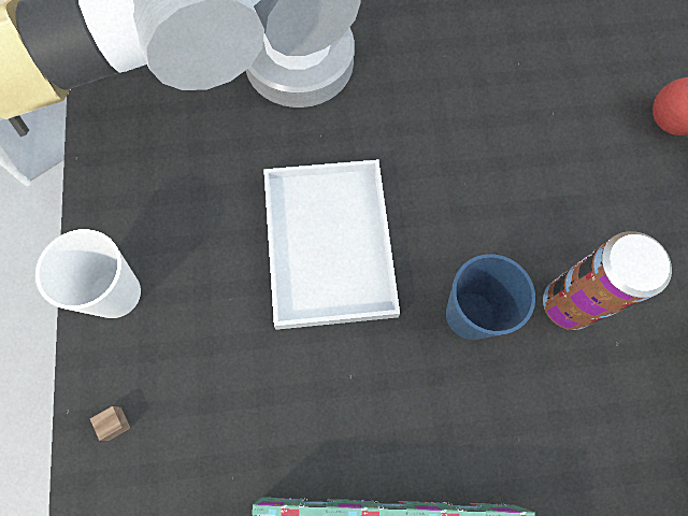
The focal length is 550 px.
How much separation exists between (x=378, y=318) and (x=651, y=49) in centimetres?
45.8

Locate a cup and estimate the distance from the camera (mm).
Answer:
(87, 275), 522 mm

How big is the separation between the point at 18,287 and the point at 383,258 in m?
1.146

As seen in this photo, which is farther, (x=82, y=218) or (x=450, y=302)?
(x=82, y=218)

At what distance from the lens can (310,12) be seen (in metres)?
0.489

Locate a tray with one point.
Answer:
(329, 245)

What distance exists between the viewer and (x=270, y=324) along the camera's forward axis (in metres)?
0.531

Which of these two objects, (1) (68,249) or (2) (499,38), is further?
(2) (499,38)

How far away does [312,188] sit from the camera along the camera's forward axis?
1.883ft

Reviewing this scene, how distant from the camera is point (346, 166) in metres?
0.568

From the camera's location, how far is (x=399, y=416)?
19.91 inches

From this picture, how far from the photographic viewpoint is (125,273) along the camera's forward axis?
18.72 inches

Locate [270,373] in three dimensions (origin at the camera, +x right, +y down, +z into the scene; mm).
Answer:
(-69, 108, 516)

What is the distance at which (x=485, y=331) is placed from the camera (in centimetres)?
45.0

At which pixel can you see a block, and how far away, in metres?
(110, 424), 0.479 metres

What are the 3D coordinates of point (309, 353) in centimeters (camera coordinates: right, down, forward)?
(-3.3, 9.0, 52.3)

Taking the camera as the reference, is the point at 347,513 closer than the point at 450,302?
Yes

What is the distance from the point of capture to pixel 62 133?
1470 mm

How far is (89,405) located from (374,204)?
0.332 m

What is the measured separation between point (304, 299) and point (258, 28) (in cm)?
24.5
